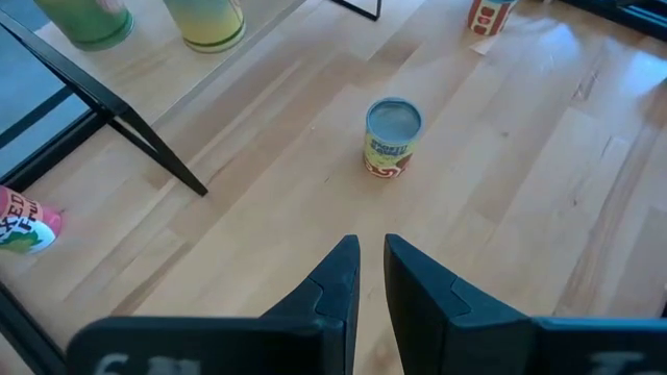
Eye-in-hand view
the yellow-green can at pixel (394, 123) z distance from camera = 384 mm
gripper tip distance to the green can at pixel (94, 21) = 374 mm
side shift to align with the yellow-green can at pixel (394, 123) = right by 55 mm
